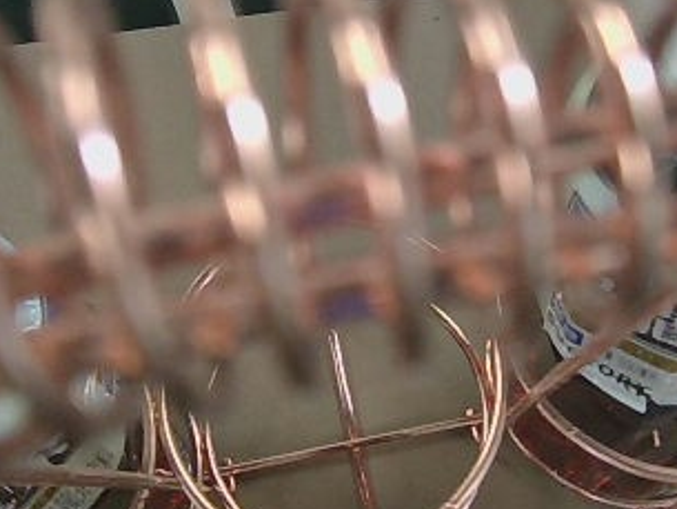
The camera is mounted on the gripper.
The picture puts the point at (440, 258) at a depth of 11.2 centimeters.
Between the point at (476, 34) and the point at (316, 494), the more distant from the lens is the point at (316, 494).
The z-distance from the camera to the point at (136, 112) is 40.7 centimeters.
